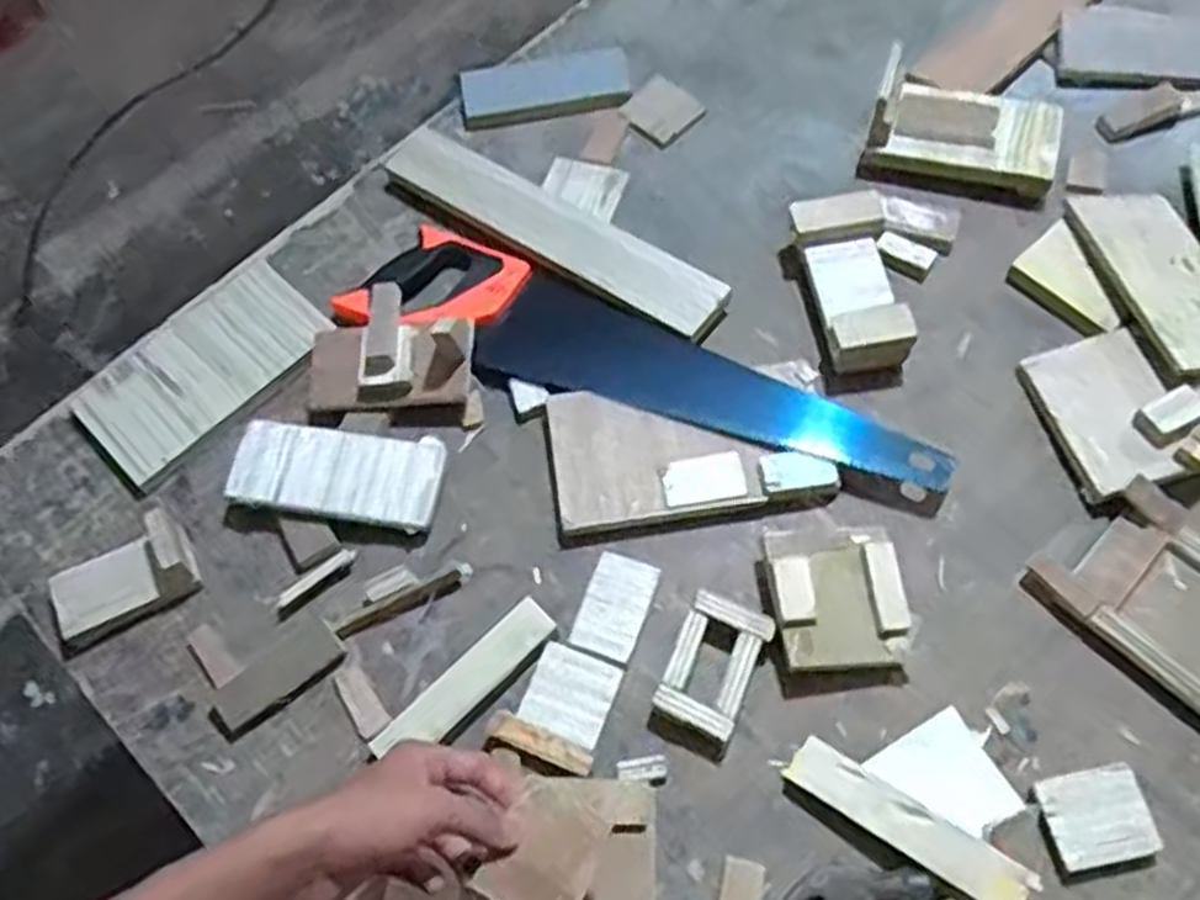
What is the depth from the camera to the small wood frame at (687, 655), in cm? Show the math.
Edges: (740, 604), (687, 729)
Actual size across the view ≈ 9.7 cm
Size in pixels = sqrt((740 - 687)^2 + (729 - 604)^2) = 136 px
Focal length ≈ 930 px
Depth = focal length * actual size / size in pixels = 930 * 9.7 / 136 = 66.3 cm
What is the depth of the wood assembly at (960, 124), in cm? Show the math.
Edges: (874, 108), (1058, 160)
Actual size across the view ≈ 17.3 cm
Size in pixels = sqrt((1058 - 874)^2 + (160 - 108)^2) = 191 px
Depth = focal length * actual size / size in pixels = 930 * 17.3 / 191 = 84.2 cm
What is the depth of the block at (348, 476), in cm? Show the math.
Edges: (235, 454), (440, 489)
Actual size across the view ≈ 16.8 cm
Size in pixels = sqrt((440 - 235)^2 + (489 - 454)^2) = 208 px
Depth = focal length * actual size / size in pixels = 930 * 16.8 / 208 = 75.1 cm
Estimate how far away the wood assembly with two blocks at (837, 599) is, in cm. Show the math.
Edges: (770, 598), (907, 598)
Actual size across the view ≈ 9.9 cm
Size in pixels = 907 - 770 = 137 px
Depth = focal length * actual size / size in pixels = 930 * 9.9 / 137 = 67.2 cm
